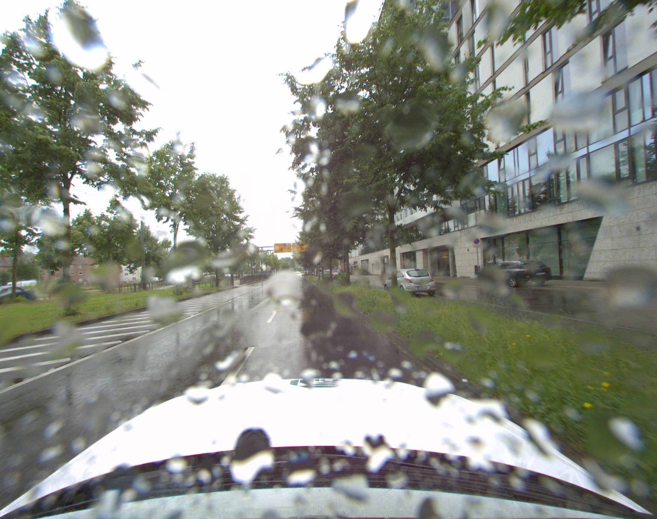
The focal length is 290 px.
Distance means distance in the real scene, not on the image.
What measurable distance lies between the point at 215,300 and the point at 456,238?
24.8 m

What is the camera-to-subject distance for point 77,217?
27689 millimetres

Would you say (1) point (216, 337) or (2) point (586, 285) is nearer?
(1) point (216, 337)

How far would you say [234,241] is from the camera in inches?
1099

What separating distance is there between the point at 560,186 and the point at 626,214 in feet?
14.7

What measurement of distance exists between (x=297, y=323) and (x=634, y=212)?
46.5 metres

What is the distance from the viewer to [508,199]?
24.1 m

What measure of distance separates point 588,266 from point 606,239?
1715 mm

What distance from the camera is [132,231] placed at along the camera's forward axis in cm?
2871

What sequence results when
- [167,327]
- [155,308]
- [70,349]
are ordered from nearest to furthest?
1. [70,349]
2. [167,327]
3. [155,308]

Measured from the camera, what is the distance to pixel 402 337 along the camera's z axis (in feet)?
20.2

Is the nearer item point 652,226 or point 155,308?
point 155,308

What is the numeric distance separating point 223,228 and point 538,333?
29525 mm

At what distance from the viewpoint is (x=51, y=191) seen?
338 inches

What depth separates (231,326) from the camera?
8.29m

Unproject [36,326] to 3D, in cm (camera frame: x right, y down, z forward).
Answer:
(-879, 197, 818)

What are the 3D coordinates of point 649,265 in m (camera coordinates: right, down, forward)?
(15.06, 0.31, 14.90)

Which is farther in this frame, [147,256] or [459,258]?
[147,256]

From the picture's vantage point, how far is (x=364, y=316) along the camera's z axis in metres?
9.50

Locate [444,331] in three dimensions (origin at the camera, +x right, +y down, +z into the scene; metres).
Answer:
(1.96, 1.23, 5.14)

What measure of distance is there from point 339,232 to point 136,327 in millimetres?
17063

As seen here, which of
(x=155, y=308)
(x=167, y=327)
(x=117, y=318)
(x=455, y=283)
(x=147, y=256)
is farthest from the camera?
(x=147, y=256)

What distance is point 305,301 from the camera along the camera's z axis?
55.2 metres
